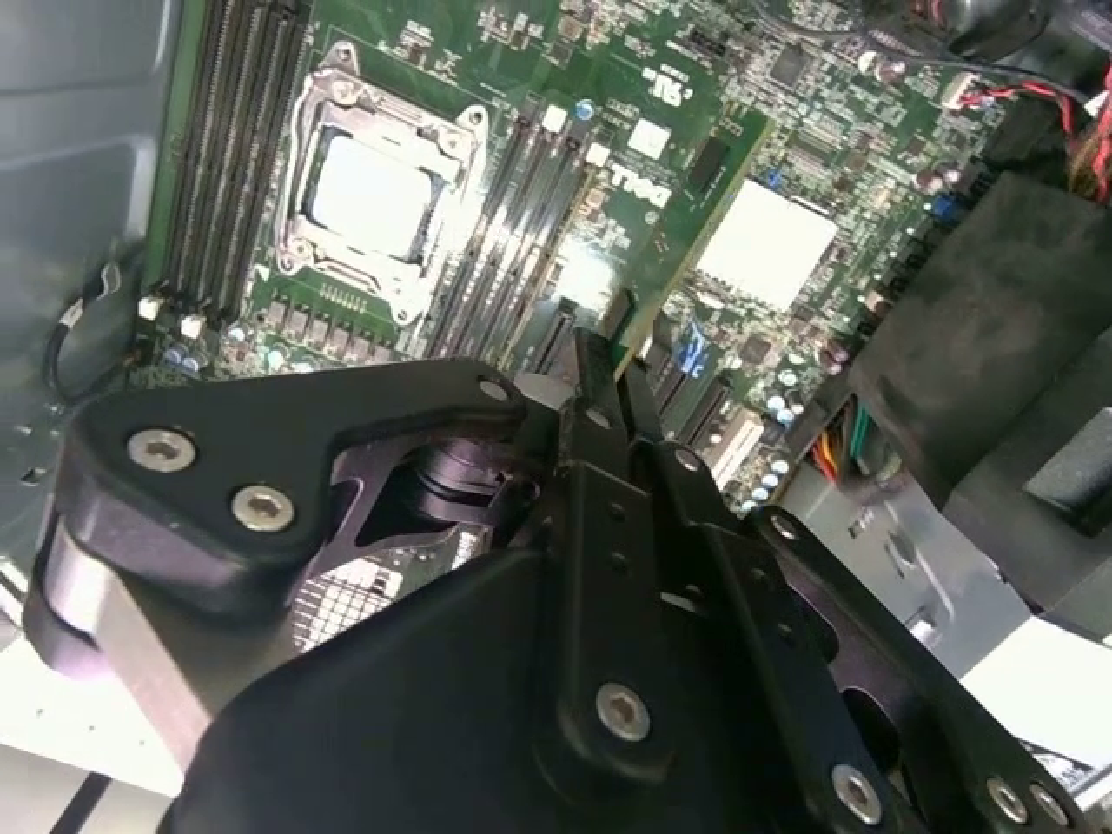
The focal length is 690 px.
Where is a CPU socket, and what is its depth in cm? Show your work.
Location: (384, 174)
Opposite edges: (291, 146), (470, 229)
Size in pixels = sqrt((470 - 291)^2 + (229 - 146)^2) = 197 px
True size ≈ 8.1 cm
Depth = focal length * true size / size in pixels = 690 * 8.1 / 197 = 28.4 cm
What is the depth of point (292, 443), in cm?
8.0
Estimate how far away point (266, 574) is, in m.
0.07
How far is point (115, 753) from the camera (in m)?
0.54
